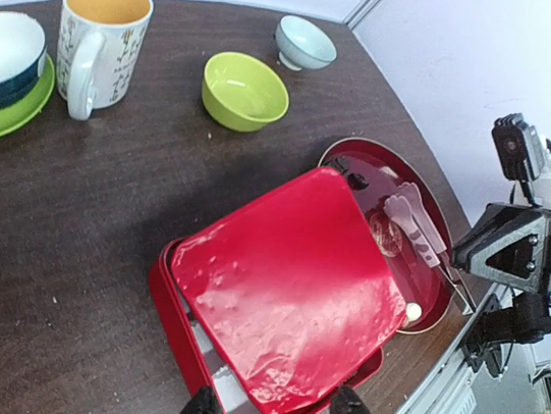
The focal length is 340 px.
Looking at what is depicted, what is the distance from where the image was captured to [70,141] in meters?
0.305

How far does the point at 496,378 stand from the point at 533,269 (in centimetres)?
45.6

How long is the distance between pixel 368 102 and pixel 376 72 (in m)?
0.144

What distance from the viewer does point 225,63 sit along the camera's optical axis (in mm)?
409

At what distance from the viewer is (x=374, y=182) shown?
527 mm

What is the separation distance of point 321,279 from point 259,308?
0.062m

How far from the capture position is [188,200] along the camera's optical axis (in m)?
0.350

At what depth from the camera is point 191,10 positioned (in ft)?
1.615

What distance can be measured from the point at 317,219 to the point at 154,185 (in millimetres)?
168

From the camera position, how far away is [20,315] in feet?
0.717

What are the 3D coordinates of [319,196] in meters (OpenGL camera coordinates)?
(0.040, 0.010, -0.311)

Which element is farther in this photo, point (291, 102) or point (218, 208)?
point (291, 102)

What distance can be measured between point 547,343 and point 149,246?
34.34 inches

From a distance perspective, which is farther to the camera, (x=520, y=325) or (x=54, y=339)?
(x=520, y=325)

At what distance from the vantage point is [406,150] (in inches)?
25.15

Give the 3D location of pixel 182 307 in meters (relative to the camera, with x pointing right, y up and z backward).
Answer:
(-0.070, -0.075, -0.244)

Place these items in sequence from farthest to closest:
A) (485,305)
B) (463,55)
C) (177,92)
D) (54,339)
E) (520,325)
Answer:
(463,55)
(485,305)
(520,325)
(177,92)
(54,339)

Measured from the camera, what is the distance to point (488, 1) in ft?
1.819

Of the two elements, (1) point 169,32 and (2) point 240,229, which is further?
(1) point 169,32

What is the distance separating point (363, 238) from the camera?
0.321m

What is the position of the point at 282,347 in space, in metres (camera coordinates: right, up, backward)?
(0.006, -0.115, -0.266)

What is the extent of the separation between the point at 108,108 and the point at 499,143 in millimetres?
390

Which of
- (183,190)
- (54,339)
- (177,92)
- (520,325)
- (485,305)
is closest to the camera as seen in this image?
(54,339)
